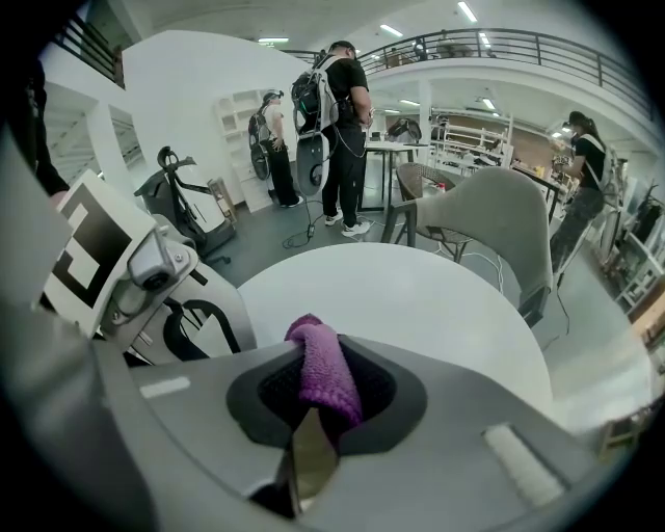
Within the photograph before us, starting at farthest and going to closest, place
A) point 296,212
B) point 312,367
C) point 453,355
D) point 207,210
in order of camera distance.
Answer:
point 296,212, point 207,210, point 453,355, point 312,367

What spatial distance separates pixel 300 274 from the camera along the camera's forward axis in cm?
26.3

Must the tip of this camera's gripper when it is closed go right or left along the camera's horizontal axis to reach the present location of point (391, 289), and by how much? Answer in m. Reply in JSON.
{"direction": "right", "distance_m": 0.092}

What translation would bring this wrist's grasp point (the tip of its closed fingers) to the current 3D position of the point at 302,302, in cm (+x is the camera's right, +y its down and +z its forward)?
(-3.6, 1.0, 11.8)

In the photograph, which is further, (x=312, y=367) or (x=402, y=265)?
(x=402, y=265)

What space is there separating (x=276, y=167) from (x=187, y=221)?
1352mm

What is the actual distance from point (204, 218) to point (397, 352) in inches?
88.15

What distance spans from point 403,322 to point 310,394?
0.517 feet

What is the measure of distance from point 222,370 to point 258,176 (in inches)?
105.09

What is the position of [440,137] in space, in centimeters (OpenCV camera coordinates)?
(282.2, -321.7, 301.2)

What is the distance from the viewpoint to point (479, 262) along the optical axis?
3.589 ft

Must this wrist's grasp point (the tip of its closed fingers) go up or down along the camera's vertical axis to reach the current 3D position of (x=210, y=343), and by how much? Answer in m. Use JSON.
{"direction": "down", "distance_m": 0.073}

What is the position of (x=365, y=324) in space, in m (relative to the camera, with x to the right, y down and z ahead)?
(0.041, 0.081, 0.187)

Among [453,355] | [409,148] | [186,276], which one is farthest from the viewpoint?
[409,148]

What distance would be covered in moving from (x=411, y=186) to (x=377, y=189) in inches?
62.29

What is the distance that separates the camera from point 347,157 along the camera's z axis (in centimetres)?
122.8

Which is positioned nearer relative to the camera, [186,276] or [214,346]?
[186,276]

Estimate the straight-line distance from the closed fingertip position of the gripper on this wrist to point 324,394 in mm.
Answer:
51

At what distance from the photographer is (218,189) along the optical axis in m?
2.044

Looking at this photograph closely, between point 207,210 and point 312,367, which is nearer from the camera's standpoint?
point 312,367

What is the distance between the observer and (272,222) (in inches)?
82.58

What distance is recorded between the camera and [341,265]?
26.5 centimetres

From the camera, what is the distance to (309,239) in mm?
1705

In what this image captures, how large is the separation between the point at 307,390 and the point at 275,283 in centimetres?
21.6

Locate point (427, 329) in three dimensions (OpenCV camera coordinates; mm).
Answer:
(116, 85, 166)

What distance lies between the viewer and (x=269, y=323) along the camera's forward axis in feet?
0.674

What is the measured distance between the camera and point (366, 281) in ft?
0.769
